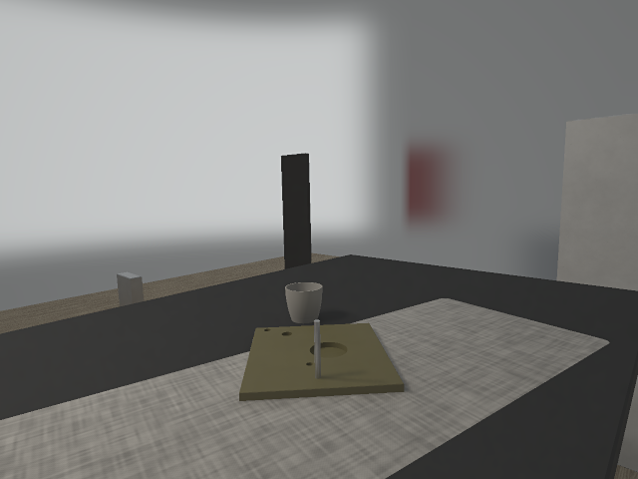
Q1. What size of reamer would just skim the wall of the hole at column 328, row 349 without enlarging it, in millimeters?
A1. Roughly 43 millimetres

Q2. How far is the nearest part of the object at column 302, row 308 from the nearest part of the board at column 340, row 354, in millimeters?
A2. Roughly 28 millimetres

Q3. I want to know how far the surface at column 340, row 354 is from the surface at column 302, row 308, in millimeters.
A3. Roughly 116 millimetres

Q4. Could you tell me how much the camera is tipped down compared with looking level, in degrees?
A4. Roughly 8°

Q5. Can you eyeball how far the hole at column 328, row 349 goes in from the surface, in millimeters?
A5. Roughly 6 millimetres

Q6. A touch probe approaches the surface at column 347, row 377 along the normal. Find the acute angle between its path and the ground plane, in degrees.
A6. Roughly 90°

